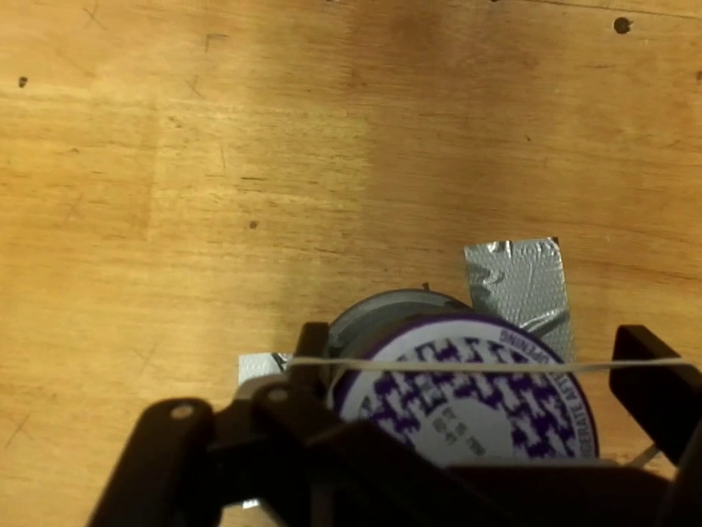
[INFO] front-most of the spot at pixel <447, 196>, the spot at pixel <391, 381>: The spot at pixel <391, 381>
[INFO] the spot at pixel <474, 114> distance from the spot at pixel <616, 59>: 8.3 cm
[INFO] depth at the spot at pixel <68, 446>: 26.0 cm
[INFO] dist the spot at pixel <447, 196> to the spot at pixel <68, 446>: 22.0 cm
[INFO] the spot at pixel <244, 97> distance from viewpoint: 28.2 cm
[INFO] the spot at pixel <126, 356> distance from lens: 26.5 cm
